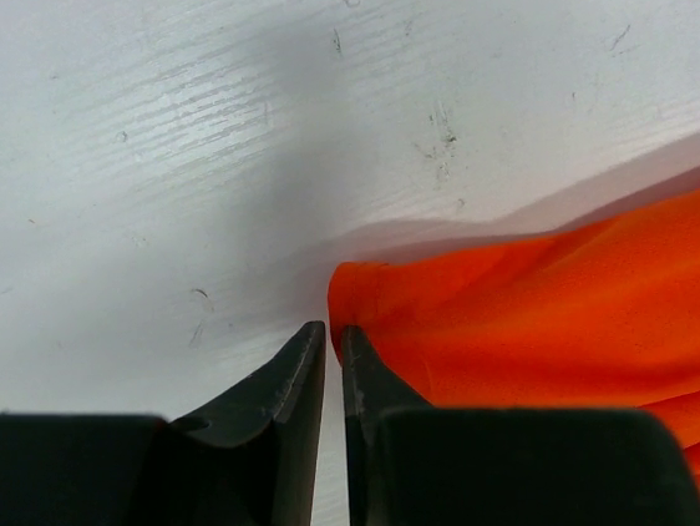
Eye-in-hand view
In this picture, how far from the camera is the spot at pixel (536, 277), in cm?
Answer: 15.9 cm
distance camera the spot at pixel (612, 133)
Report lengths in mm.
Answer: 157 mm
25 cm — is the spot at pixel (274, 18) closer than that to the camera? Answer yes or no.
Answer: Yes
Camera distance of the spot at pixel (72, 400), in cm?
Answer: 17.2 cm
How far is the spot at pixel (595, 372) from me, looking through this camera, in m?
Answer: 0.170 m
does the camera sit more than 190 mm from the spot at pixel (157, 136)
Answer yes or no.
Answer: No
